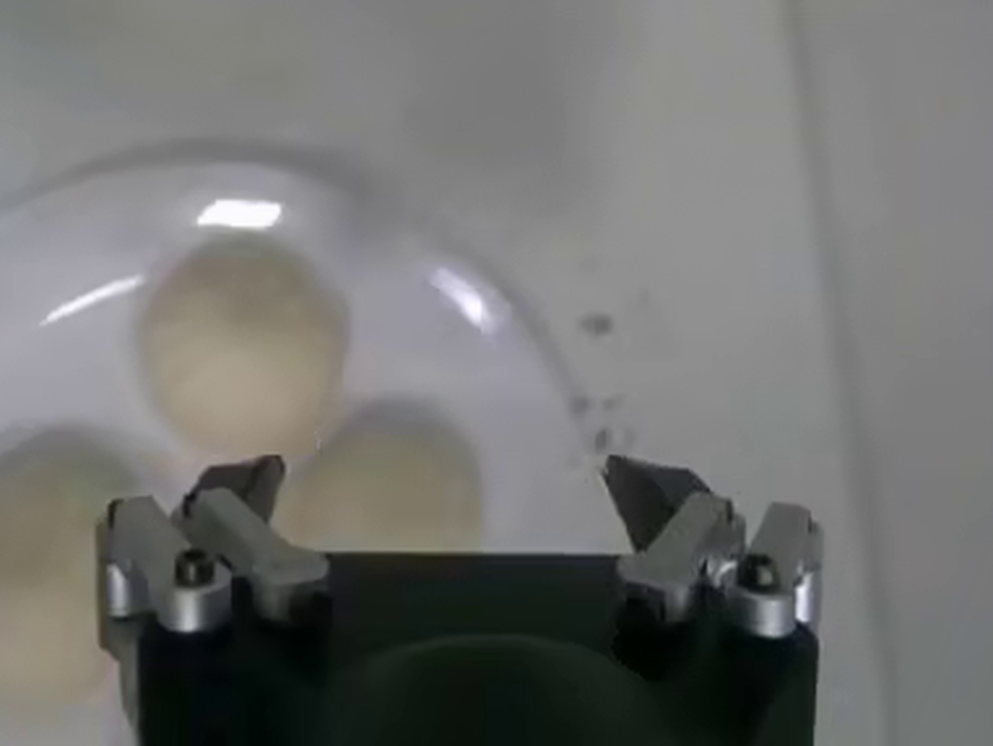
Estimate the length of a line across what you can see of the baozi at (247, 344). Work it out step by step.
Physical size: about 8.3 cm
Edges: (135, 341), (346, 348)
Apparent size = sqrt((346 - 135)^2 + (348 - 341)^2) = 211 px
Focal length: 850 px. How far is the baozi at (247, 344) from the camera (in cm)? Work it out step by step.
Distance from the camera = focal length * physical size / apparent size = 850 * 8.3 / 211 = 33.4 cm
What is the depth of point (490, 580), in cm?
15.4
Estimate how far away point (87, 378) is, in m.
0.324
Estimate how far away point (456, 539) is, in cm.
34.9
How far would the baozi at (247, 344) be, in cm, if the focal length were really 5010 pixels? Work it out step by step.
Distance from the camera = focal length * physical size / apparent size = 5010 * 8.3 / 211 = 197.1 cm
